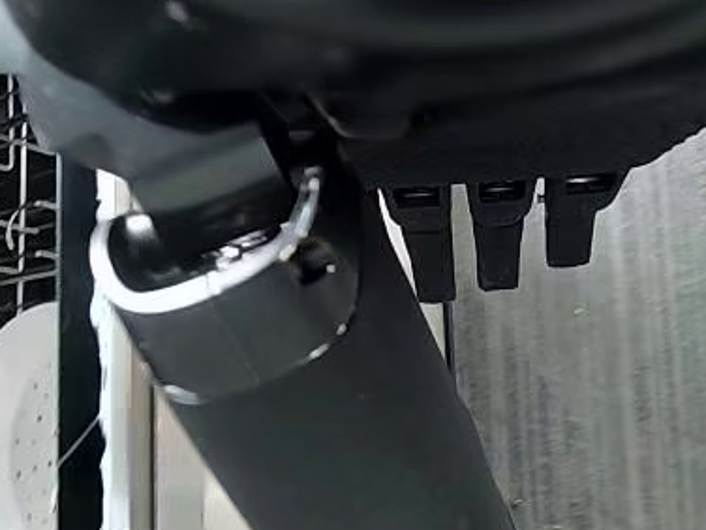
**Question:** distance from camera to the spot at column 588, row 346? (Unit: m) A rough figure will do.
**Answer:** 0.58

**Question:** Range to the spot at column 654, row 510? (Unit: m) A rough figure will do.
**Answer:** 0.52

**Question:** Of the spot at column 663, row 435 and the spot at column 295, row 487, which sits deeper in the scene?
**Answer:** spot at column 663, row 435

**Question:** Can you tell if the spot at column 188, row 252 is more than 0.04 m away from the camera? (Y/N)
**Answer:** Y.

